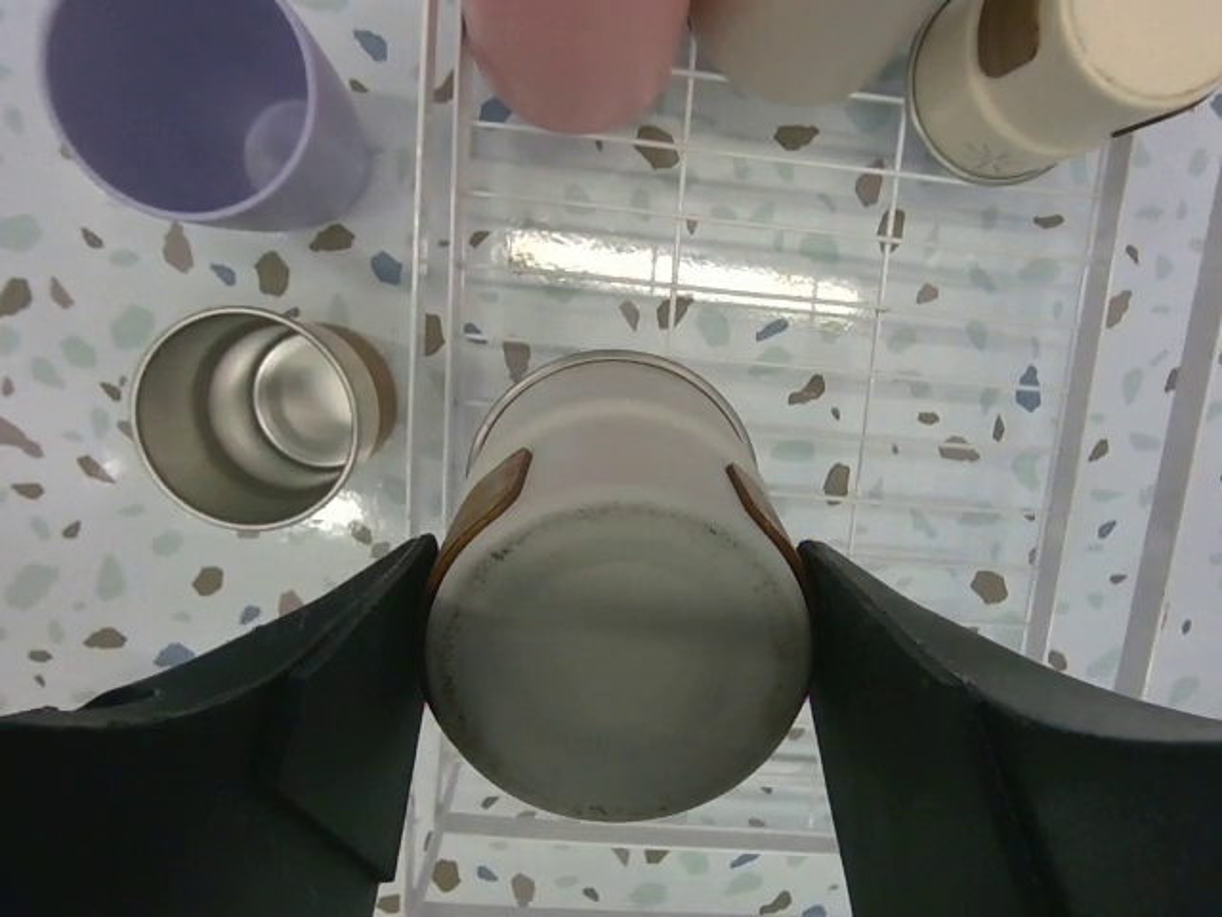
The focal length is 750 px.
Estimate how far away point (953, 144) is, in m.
0.274
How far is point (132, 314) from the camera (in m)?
0.324
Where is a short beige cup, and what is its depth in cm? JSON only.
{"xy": [260, 405], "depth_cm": 33.1}
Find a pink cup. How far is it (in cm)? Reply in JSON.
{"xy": [575, 65], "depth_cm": 22.2}
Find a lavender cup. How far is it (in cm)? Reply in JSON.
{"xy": [205, 109], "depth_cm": 27.4}
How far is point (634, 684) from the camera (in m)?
0.120
